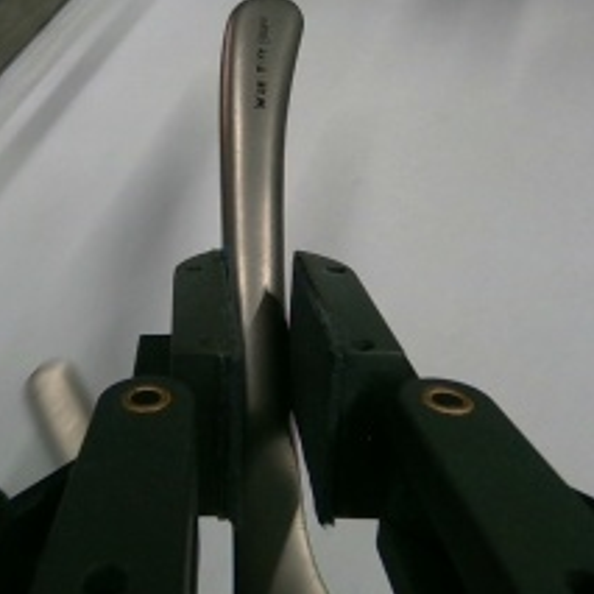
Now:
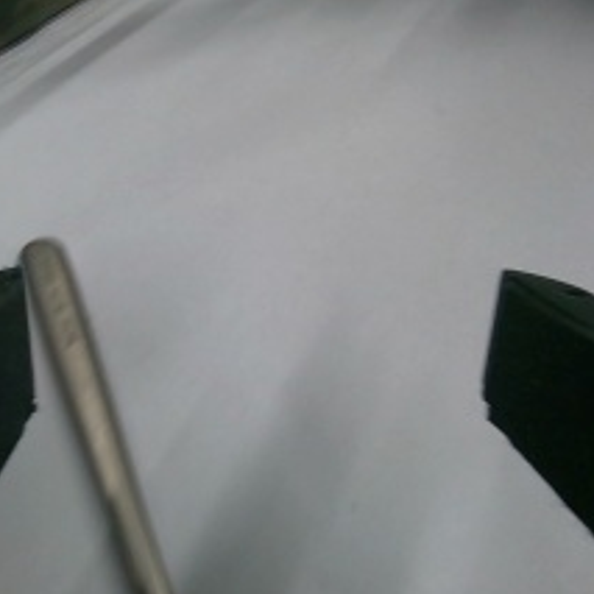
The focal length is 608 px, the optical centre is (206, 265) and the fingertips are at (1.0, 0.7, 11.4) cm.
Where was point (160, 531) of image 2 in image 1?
out of view
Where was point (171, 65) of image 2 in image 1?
[150, 105]
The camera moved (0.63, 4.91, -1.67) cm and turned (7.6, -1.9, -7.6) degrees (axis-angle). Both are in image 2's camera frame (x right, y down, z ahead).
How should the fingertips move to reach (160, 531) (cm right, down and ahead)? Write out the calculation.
In image 1: out of view, so can't triangulate
Estimated depth ≈ 13.3 cm
Right of the camera = (x - centre x) * depth / focal length = (160 - 206) * 13.3 / 608 = -1.0 cm
Down from the camera = (y - centre y) * depth / focal length = (531 - 265) * 13.3 / 608 = 5.8 cm
From the fingertips = (right, down, depth) - fingertips = (-1.0, 5.8, 13.3) - (1.0, 0.7, 11.4) = (-2.0, 5.1, 1.9) cm
Between the fingers? no
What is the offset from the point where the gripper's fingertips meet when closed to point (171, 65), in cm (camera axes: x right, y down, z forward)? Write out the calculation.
In image 1: (150, 105)
Lens distortion: small
Corrected for the turn = (150, 105) rotated by (-7.6, 1.9, 7.6) degrees = (187, 184)
Disparity in y = 184 - 65 = 119 px
Pixels from centre = 184 - 265 = -81 px
Depth = (focal length * move down - pixels from centre * move ahead) / disparity = (608 * 4.91 - (-81) * (-1.67)) / 119 = (2985.28 - 135.27) / 119 = 2850.01 / 119 = 23.9 cm
Right of the camera = (x - centre x) * depth / focal length = (171 - 206) * 23.9 / 608 = -1.4 cm
Down from the camera = (y - centre y) * depth / focal length = (65 - 265) * 23.9 / 608 = -7.9 cm
From the fingertips = (right, down, depth) - fingertips = (-1.4, -7.9, 23.9) - (1.0, 0.7, 11.4) = (-2.4, -8.6, 12.5) cm
Between the fingers? no
